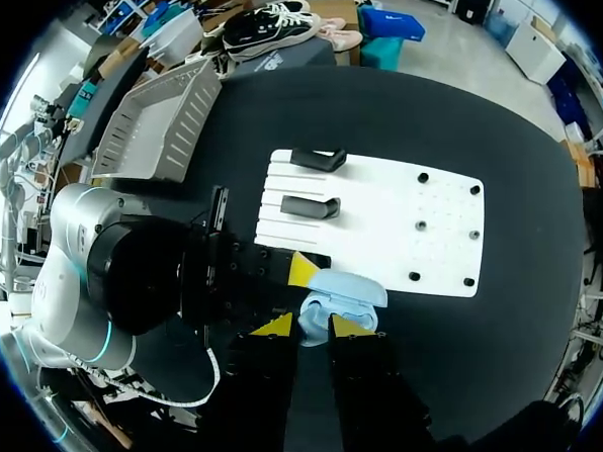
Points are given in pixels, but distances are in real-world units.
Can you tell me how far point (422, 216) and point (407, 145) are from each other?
0.334 feet

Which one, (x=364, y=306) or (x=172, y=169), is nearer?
(x=364, y=306)

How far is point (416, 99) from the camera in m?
0.25

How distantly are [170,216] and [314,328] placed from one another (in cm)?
32.6

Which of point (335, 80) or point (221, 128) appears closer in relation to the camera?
point (335, 80)

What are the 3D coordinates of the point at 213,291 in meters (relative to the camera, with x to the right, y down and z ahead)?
(-0.066, 0.048, 0.145)

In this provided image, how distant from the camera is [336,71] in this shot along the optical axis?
0.29 metres

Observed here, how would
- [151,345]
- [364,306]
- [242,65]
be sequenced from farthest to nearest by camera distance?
[242,65] > [151,345] > [364,306]

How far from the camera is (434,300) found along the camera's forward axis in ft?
0.71

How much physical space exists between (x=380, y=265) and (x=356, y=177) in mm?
110

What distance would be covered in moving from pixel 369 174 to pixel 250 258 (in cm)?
18.2

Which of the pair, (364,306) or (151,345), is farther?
(151,345)

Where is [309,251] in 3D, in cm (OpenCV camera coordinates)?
(0.9, 3.0, 25.4)

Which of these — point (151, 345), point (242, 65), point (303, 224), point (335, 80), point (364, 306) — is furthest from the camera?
point (242, 65)

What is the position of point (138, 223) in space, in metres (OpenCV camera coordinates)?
(-0.104, -0.003, 0.107)

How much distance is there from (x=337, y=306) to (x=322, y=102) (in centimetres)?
29.1

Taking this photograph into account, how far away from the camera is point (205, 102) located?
0.32 metres

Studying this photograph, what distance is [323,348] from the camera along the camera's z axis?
0.24 metres

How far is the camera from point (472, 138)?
227 millimetres

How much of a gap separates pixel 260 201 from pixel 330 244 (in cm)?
11.0

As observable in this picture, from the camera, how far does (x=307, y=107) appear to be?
11.43 inches

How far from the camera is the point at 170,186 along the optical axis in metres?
0.33

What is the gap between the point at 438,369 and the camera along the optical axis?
0.20 meters
